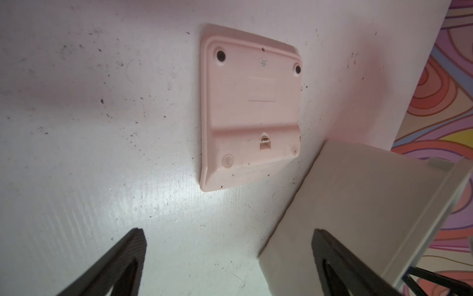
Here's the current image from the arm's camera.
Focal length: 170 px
Question: Given the gripper's current pointing direction, how far ahead of the fingertips is the pink calculator at (249, 110)?
A: 1.9 in
B: 3.8 in
C: 0.9 in
Answer: B

Question: The pink calculator at (249, 110): how far above or below the gripper axis, as the wrist camera sees it?
A: 1.7 in up
B: 1.7 in down
Answer: A

